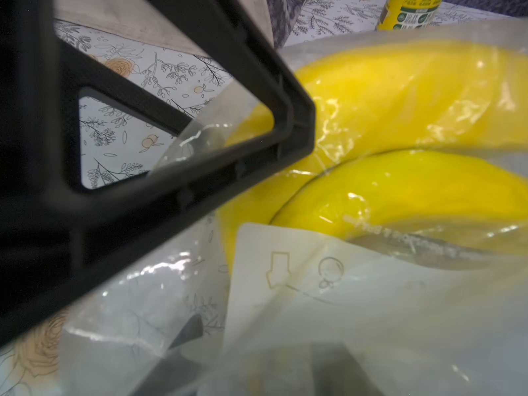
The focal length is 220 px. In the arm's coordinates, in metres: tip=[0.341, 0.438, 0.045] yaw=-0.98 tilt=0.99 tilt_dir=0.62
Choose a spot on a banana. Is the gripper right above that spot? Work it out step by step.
Banana: pixel (424, 94)
Where the gripper would land: (256, 328)
Offset right in the image ≈ 0.078 m
Offset up in the image ≈ 0.084 m
Image right, in the arm's axes = (cos(yaw), sin(yaw)) = (cos(-0.98), sin(-0.98)) = (0.557, -0.830)
Image up, in the arm's axes = (-sin(yaw), cos(yaw)) = (0.830, 0.557)
Move = offset right × image right + offset up × image up = 0.078 × (0.557, -0.830) + 0.084 × (0.830, 0.557) = (0.113, -0.018) m
Goal = tip + move = (0.341, 0.438) + (0.113, -0.018) = (0.454, 0.420) m
Length of the move = √(0.113² + (-0.018)²) = 0.114 m
Lined up (within 0.02 m)? 0.114 ≥ 0.02, so no
